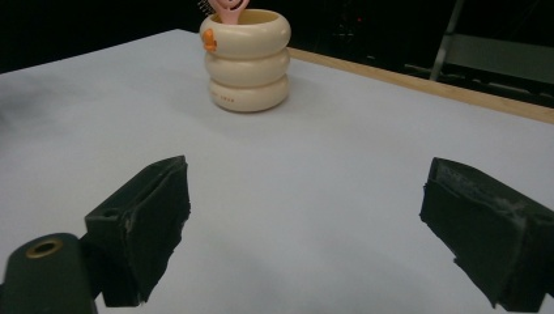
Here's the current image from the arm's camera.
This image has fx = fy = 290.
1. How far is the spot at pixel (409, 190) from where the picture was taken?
about 0.238 m
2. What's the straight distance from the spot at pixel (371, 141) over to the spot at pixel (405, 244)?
about 0.123 m
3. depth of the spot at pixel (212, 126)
about 0.323 m
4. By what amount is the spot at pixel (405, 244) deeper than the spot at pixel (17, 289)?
about 0.151 m
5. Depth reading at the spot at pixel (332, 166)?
about 0.264 m
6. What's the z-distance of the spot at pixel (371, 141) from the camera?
about 0.294 m
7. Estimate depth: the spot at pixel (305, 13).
about 1.787 m
